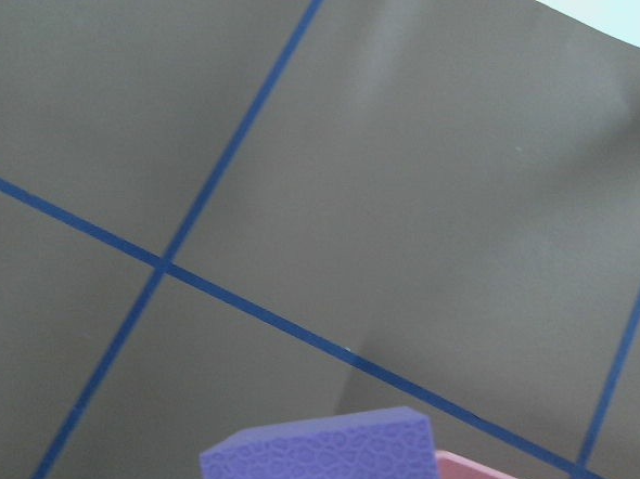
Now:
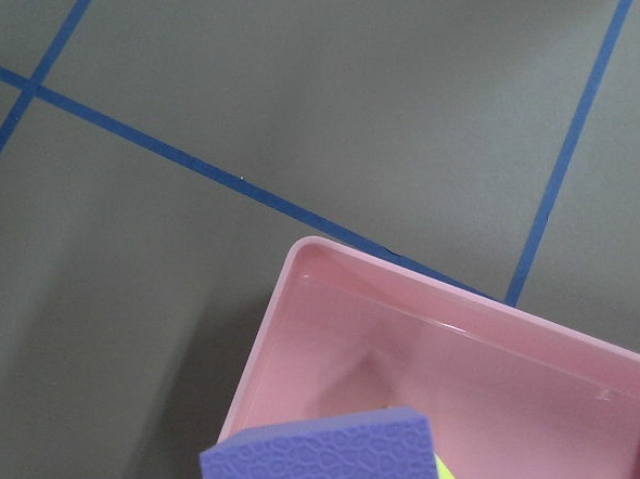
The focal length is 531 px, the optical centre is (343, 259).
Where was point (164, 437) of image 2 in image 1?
out of view
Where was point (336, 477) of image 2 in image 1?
moved
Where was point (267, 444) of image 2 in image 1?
moved
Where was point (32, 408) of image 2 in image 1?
out of view
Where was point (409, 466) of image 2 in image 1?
moved
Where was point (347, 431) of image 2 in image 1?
moved
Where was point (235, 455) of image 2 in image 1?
moved
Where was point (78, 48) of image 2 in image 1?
[204, 229]
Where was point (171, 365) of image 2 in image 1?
out of view
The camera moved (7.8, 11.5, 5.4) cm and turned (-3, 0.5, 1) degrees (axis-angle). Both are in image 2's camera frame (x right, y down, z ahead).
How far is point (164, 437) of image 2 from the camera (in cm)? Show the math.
Match in image 1: out of view, so can't triangulate
Depth by eye ≈ 37.2 cm
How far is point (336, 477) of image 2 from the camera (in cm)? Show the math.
Match in image 1: it moved, so can't triangulate
Depth by eye ≈ 12.8 cm
